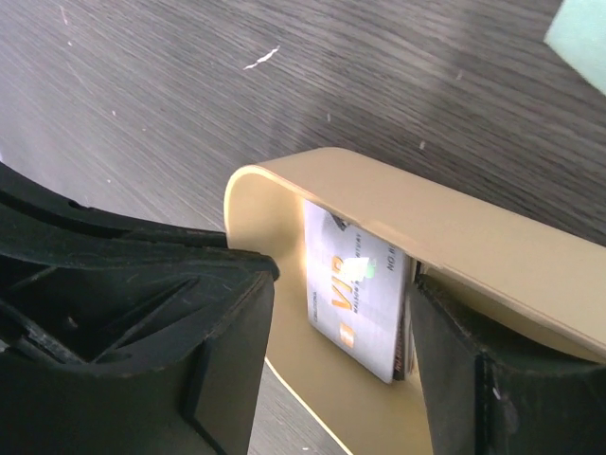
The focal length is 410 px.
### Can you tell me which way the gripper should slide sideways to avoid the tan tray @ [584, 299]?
Left

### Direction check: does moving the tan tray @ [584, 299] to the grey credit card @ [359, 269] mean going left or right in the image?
Left

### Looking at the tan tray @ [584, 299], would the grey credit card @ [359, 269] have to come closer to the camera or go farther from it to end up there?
Closer

